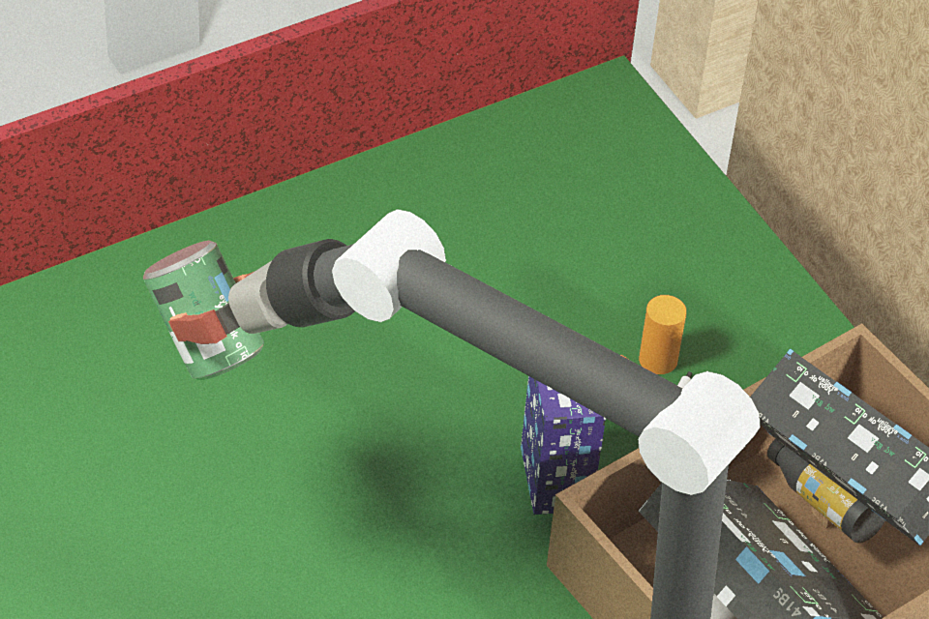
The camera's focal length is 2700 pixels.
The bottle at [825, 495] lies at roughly 2.7 m from the camera.
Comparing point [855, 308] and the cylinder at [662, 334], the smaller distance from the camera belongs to the cylinder at [662, 334].
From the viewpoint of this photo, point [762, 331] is 3.0 m away.
